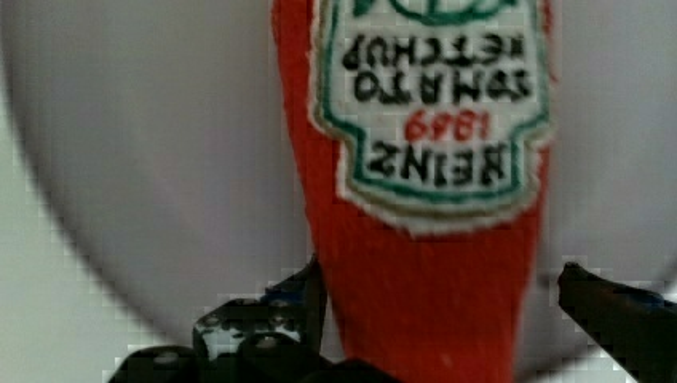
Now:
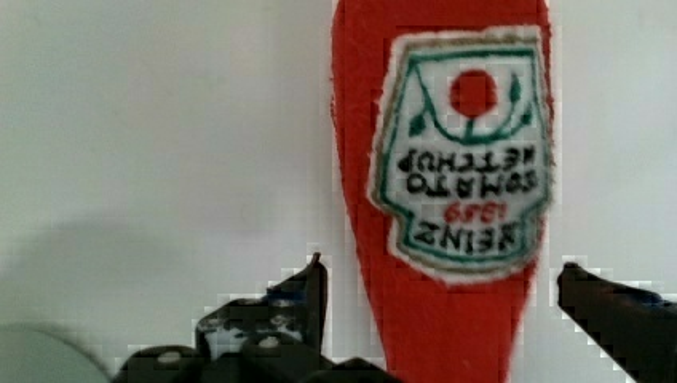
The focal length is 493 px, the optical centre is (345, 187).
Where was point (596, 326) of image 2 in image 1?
on the gripper
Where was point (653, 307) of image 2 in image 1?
on the gripper
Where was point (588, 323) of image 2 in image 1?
on the gripper
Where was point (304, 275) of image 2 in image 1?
on the gripper
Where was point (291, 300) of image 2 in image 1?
on the gripper
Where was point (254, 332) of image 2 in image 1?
on the gripper
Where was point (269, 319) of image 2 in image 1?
on the gripper
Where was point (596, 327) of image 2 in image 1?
on the gripper
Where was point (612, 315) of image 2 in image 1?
on the gripper
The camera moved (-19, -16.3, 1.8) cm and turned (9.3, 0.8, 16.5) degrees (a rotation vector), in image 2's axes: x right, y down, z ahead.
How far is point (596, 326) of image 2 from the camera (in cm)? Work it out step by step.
Same point in image 1: it moves with the camera, so can't triangulate
Estimated depth ≈ 15.0 cm
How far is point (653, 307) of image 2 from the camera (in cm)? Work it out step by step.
Same point in image 1: it moves with the camera, so can't triangulate
Estimated depth ≈ 12.5 cm
